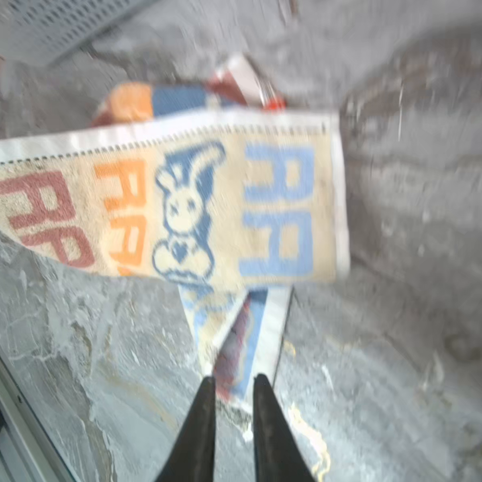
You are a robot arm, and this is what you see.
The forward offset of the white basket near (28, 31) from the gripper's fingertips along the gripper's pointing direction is 0.299 metres.
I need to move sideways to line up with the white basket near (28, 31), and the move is 0.221 metres left.
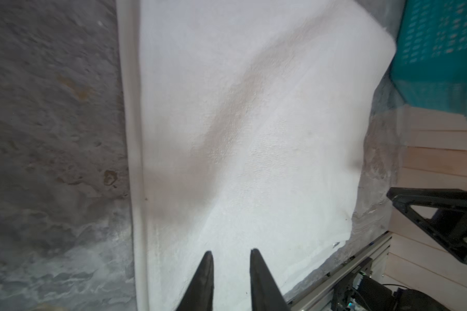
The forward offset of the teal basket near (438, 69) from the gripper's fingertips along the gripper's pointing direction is 0.243 metres.
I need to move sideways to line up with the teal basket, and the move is 0.333 metres right.
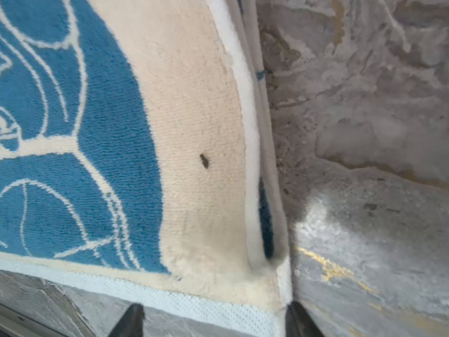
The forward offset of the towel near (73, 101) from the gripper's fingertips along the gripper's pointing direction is 0.070 metres.
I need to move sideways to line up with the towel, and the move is 0.064 metres left.
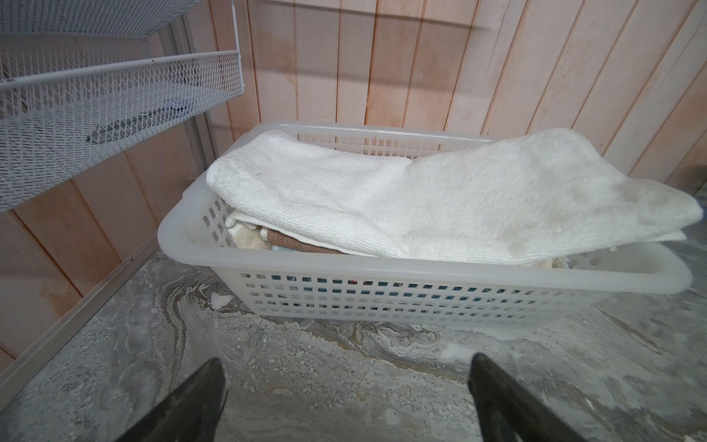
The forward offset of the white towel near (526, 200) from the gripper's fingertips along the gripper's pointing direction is 0.152 metres.
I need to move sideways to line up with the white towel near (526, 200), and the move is 0.170 metres right.
